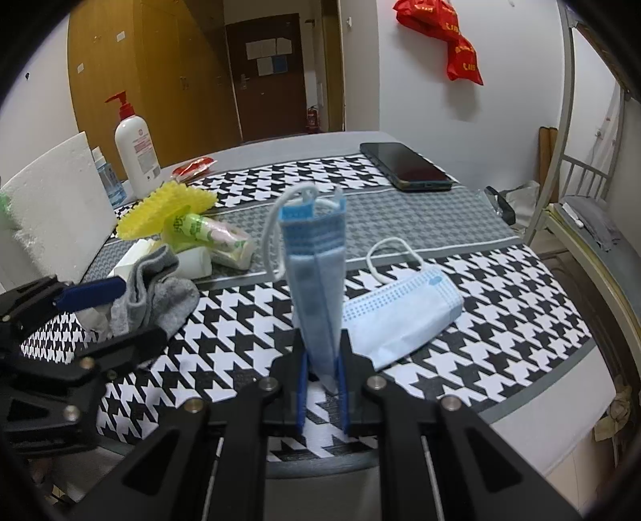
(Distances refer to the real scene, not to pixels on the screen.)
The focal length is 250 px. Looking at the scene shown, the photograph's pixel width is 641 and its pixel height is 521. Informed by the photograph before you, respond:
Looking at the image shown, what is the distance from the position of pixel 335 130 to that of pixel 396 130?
5.099 ft

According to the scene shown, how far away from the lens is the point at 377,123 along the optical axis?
3.588ft

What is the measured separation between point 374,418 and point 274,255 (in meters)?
0.145

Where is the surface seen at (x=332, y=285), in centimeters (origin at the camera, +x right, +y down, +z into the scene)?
(0.4, 0.4, 8.3)

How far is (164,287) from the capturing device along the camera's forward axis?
134mm

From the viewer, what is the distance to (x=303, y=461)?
88 mm

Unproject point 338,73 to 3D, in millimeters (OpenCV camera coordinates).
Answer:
(177, -2059, 1918)

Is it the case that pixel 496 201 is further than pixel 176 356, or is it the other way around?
pixel 496 201

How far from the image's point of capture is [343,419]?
0.236 ft

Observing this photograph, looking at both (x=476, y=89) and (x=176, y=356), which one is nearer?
(x=176, y=356)

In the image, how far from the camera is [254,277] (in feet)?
0.571

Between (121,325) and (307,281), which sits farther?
(121,325)

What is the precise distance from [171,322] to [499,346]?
21.1 centimetres

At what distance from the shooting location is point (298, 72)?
2.642 m

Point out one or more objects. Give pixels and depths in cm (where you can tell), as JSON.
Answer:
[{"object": "folded blue face mask", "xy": [317, 281], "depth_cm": 8.1}, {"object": "metal bunk bed", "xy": [581, 191]}]

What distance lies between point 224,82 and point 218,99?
0.498 m

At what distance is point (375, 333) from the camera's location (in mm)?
121

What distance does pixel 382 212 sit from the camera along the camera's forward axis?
224 millimetres
